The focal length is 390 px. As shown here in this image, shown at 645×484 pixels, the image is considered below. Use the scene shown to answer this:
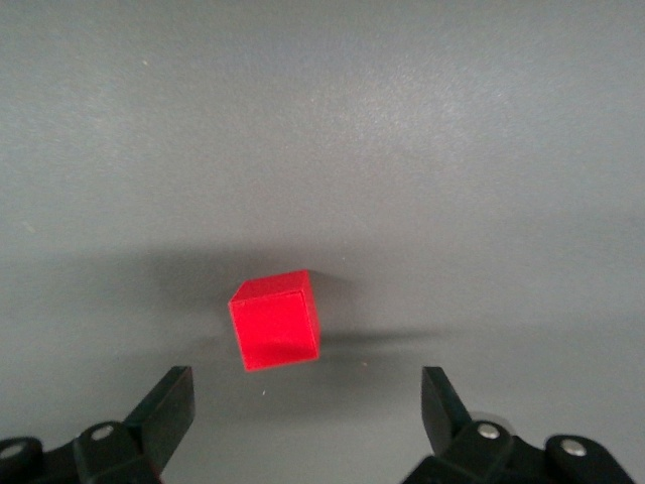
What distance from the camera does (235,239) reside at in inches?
8.25

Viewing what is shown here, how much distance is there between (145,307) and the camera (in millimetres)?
215

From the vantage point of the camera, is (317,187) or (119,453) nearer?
(119,453)

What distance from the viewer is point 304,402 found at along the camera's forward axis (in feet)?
0.74

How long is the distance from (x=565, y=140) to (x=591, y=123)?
0.051 ft

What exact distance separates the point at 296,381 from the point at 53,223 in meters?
0.16

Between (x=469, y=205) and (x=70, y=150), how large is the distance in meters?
0.21

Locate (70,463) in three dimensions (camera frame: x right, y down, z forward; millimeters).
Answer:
(-66, 57, 100)

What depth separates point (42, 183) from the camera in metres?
0.20

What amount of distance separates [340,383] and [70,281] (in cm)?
16.0

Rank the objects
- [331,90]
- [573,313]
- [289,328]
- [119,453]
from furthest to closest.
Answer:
[573,313] > [331,90] > [289,328] > [119,453]

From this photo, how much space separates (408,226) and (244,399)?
13.6 centimetres

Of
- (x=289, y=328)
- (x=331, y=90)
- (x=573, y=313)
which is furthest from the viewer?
(x=573, y=313)

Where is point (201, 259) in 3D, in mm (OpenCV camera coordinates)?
(-67, 9, 211)

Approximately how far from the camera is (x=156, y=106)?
198mm

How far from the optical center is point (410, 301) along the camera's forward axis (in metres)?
0.22

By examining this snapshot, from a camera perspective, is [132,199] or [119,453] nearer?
[119,453]

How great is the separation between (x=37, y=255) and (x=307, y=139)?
0.16 m

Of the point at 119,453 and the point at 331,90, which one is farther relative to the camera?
the point at 331,90

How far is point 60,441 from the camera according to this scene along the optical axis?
22.6 centimetres

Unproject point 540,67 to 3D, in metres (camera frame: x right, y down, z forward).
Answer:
(0.111, -0.091, 0.199)

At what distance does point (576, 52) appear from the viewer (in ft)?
0.65

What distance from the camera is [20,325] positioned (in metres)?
0.21
